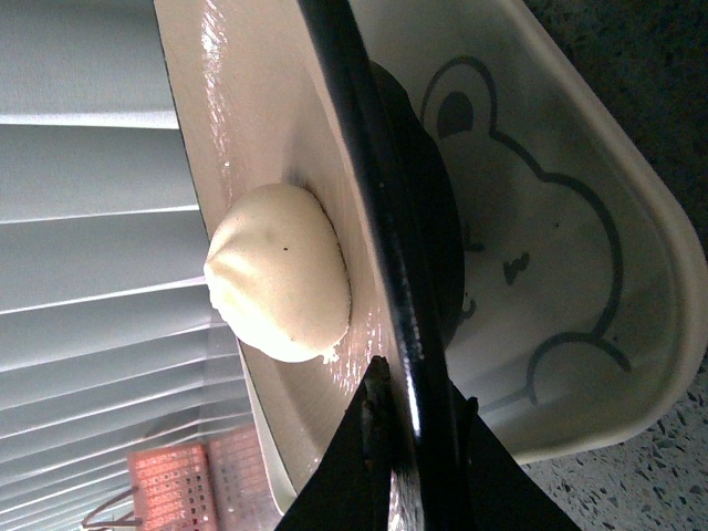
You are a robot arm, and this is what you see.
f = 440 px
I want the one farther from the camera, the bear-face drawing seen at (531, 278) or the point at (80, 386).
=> the point at (80, 386)
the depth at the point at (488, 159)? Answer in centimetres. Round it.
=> 12 cm
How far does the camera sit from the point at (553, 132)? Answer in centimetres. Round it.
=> 10 cm
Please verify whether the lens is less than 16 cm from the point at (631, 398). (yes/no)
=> yes
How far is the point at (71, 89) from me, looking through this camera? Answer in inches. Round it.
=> 13 in
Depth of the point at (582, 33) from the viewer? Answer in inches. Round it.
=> 4 in
